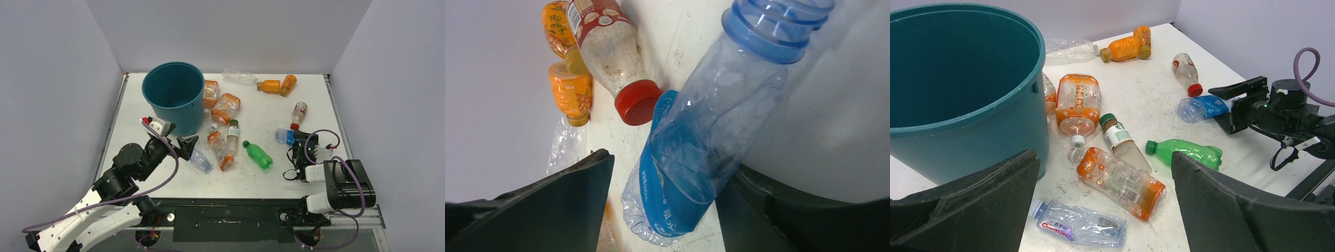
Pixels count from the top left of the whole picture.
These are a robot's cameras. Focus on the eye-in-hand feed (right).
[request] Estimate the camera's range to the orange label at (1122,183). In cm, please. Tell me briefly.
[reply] I'd say 43.6cm.
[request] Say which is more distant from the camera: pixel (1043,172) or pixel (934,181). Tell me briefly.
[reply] I'd go with pixel (1043,172).
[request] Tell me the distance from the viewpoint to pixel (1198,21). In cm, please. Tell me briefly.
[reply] The camera is 86.7cm from pixel (1198,21).
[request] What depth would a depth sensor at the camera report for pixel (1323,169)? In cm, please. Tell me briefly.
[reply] It's 54.7cm away.
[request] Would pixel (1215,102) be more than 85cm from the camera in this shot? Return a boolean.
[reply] False
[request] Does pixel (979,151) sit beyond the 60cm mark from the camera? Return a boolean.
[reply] False
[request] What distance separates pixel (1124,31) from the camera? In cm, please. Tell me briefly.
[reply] Looks like 84.8cm.
